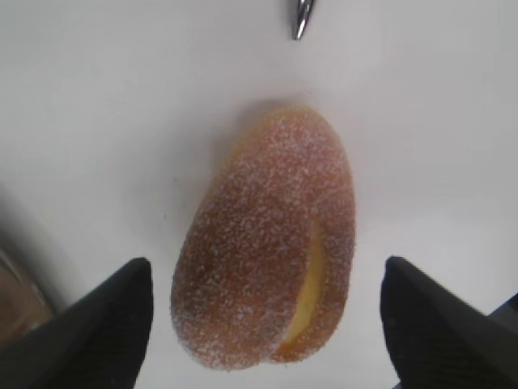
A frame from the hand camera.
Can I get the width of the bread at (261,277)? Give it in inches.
Around 2.1 in
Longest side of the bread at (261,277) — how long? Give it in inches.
Around 3.6 in
